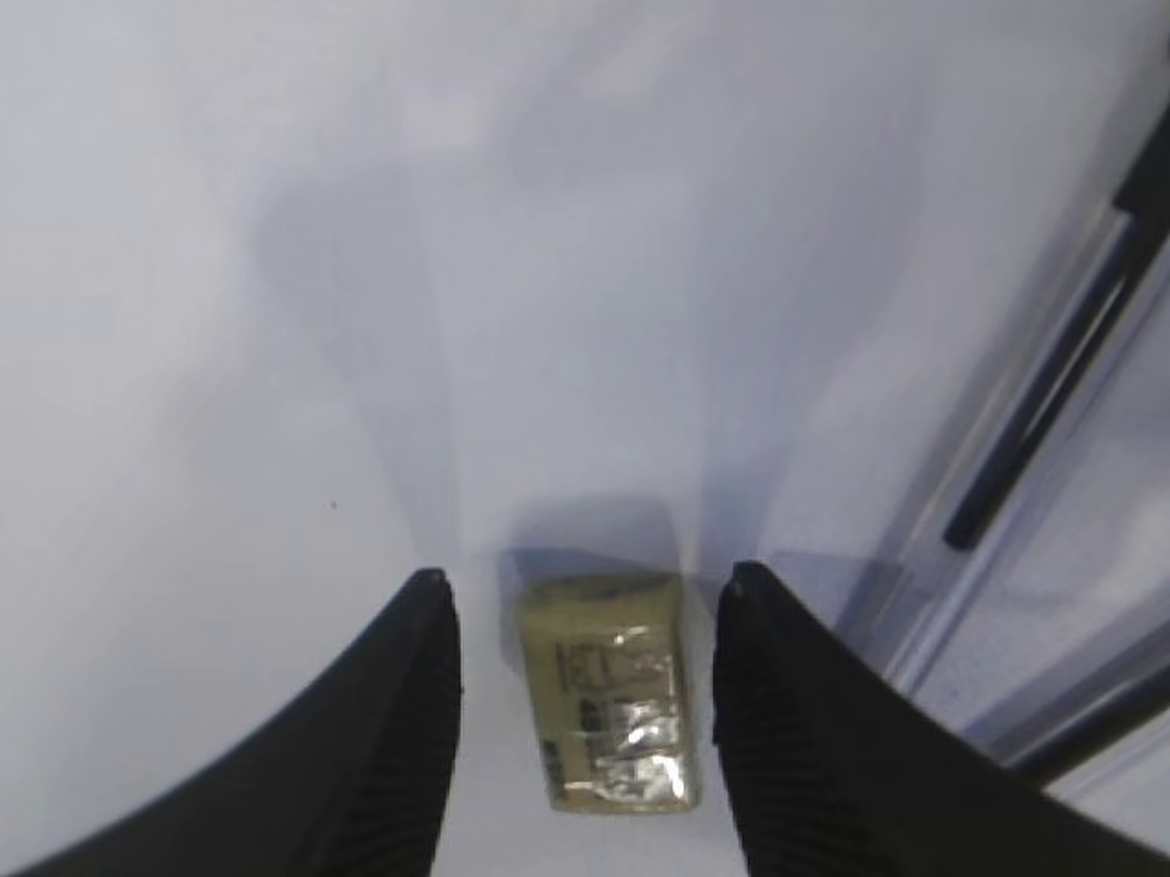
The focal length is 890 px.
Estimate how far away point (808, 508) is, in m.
0.122
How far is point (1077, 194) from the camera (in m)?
0.103
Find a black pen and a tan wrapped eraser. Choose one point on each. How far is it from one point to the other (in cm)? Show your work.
Black pen: pixel (1052, 391), depth ~ 11.1 cm
Tan wrapped eraser: pixel (611, 689), depth ~ 12.3 cm
Offset across the image ~ 6.7 cm
Depth offset = 12.3 - 11.1 = 1.2 cm
Straight-line distance = sqrt(offset across the image**2 + depth offset**2) = sqrt(6.7**2 + 1.2**2) = 6.8 cm
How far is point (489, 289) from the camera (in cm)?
11.7
